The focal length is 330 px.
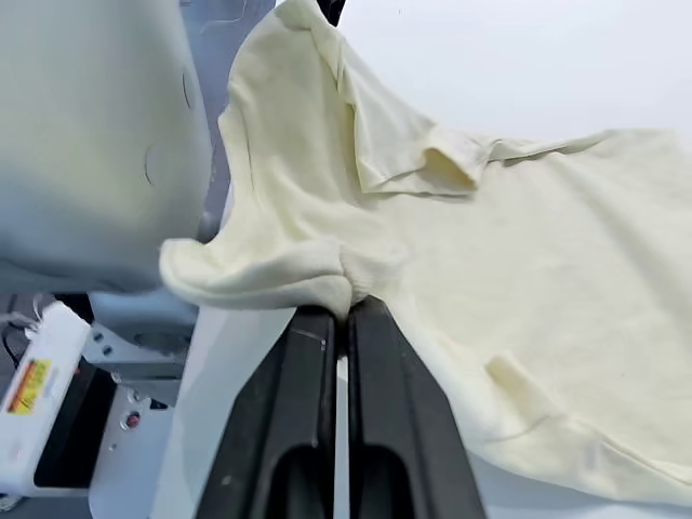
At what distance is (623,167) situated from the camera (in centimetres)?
27.1

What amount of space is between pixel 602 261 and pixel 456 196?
0.364 feet

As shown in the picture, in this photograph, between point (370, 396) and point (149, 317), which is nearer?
point (370, 396)

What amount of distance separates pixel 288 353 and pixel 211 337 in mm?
157

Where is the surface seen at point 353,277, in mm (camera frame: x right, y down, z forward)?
(2, 0, 87)

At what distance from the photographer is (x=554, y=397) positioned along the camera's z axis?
17.6 centimetres

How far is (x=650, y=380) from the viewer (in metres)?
0.186

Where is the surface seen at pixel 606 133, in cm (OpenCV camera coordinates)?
(22.5, -12.5, 28.2)

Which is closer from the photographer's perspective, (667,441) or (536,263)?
(667,441)

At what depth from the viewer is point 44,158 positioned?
0.109m

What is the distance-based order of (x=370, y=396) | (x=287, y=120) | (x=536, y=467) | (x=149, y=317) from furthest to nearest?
(x=149, y=317)
(x=287, y=120)
(x=536, y=467)
(x=370, y=396)

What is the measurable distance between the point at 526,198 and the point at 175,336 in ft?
1.054

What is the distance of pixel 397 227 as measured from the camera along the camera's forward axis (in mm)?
232

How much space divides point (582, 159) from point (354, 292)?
0.304 meters

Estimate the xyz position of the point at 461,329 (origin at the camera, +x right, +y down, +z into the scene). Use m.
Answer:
(0.071, 0.031, 0.200)

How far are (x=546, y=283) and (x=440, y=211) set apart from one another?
0.290 ft

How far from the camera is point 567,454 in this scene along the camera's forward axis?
0.158 m

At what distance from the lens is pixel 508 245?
24.3 cm

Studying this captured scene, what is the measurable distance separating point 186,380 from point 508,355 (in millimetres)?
186

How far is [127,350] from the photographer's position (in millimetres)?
339

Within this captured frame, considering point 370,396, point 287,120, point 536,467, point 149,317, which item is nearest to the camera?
point 370,396

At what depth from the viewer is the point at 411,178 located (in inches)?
9.76

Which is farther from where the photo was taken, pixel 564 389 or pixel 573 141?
pixel 573 141
